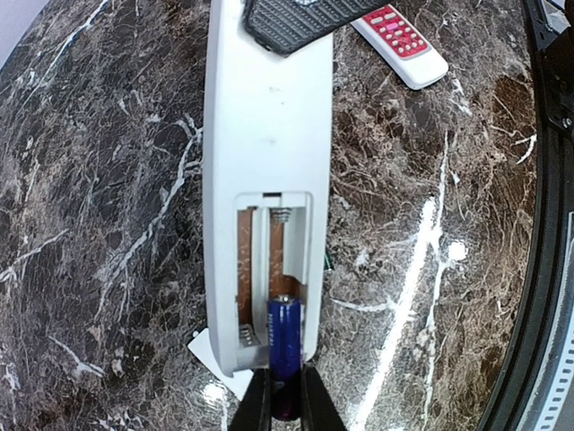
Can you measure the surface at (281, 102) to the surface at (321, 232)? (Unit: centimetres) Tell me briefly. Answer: The distance is about 3.9 centimetres.
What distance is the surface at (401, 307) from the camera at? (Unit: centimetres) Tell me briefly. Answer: Approximately 22.4 centimetres.
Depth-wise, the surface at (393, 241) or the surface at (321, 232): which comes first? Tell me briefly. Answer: Looks like the surface at (321, 232).
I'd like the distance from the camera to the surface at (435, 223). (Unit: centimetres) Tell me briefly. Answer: Depth: 23.5 centimetres.
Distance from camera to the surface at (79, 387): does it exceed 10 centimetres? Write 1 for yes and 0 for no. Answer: 1
